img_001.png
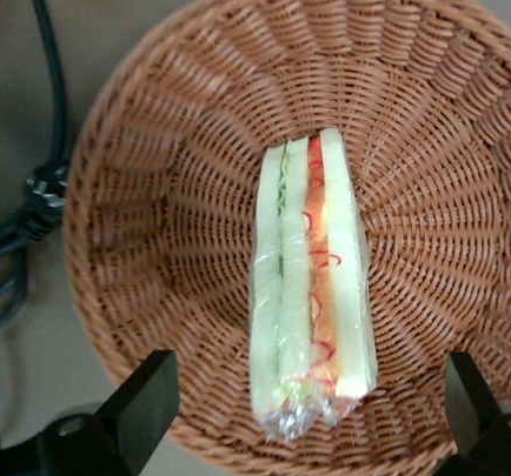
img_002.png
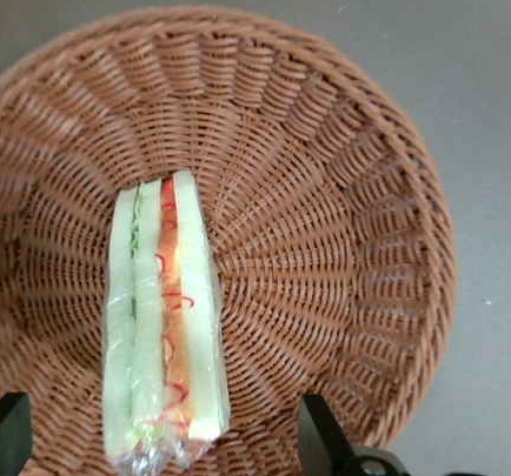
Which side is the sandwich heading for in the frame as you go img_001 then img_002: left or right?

left

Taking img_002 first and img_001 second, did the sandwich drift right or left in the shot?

right

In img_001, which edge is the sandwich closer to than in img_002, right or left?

right

